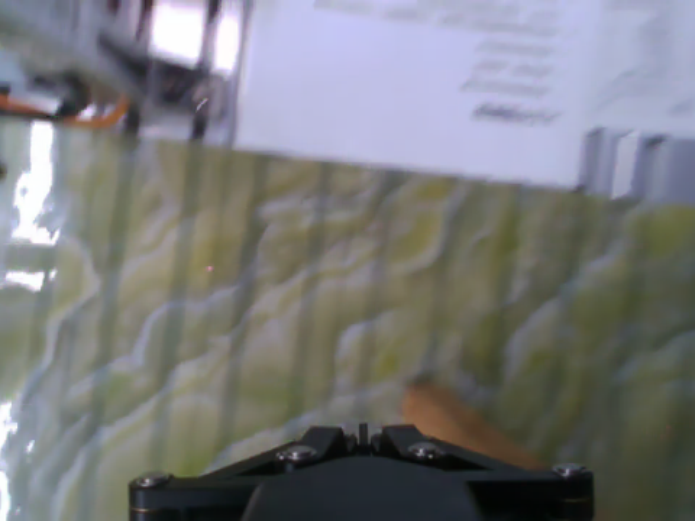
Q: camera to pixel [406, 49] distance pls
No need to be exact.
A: Around 40 cm
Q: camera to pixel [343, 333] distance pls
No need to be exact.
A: Around 41 cm
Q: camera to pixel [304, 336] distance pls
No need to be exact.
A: Around 41 cm
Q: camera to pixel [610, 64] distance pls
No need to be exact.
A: Around 40 cm
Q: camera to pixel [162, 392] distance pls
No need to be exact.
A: Around 41 cm
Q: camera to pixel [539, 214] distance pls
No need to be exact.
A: Around 40 cm
